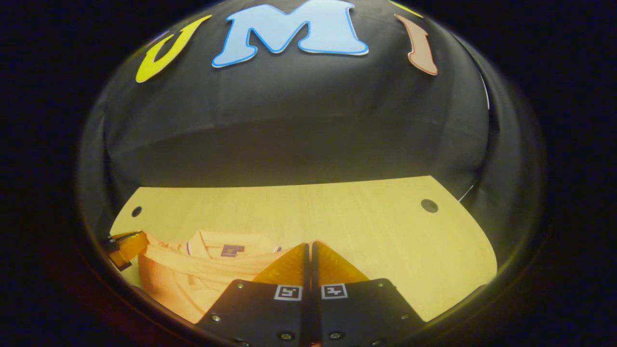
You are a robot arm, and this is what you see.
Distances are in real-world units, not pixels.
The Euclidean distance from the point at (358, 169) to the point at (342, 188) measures 7 centimeters.
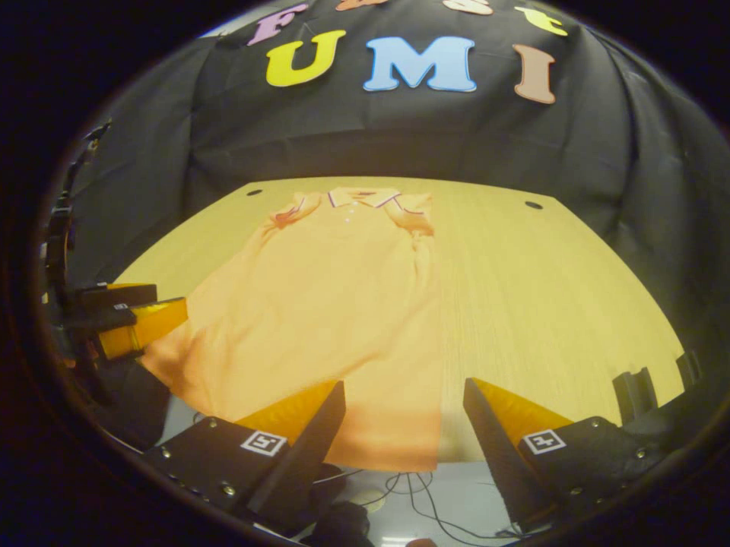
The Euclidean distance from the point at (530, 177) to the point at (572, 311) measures 60 centimeters.
